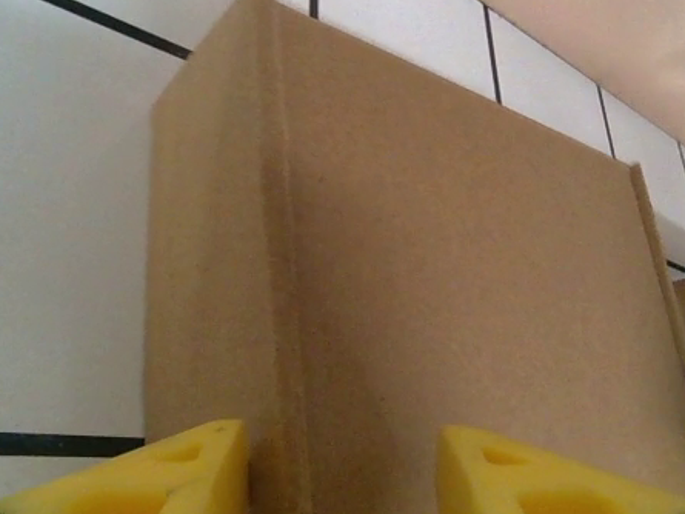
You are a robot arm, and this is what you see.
How far is the spot at <22, 445> from where the picture was taken in cm? Use a full sentence. The camera sees the spot at <22, 445> at a depth of 11.3cm.
How far is the spot at <393, 513> from where the picture was taken in cm? Use a full sentence. The camera sees the spot at <393, 513> at a depth of 10.3cm.
How far is the spot at <554, 383> from where the picture was taken in cm? Use a full sentence. The camera sees the spot at <554, 383> at a depth of 14.2cm.
How far is the spot at <551, 288> from where the picture was taken in cm? Use a full sentence. The camera sees the spot at <551, 288> at a depth of 15.3cm.
How far is the spot at <242, 376> from where the picture was taken in cm? Use a full sentence. The camera sees the spot at <242, 376> at a depth of 9.9cm.
How far is the spot at <322, 180> from where the picture was taken in cm? Use a full sentence. The camera sees the spot at <322, 180> at a depth of 11.6cm.
Can you tell how far the spot at <16, 348> is from the camera in cm? Use a full sentence. In this image, the depth of the spot at <16, 348> is roughly 11.6cm.
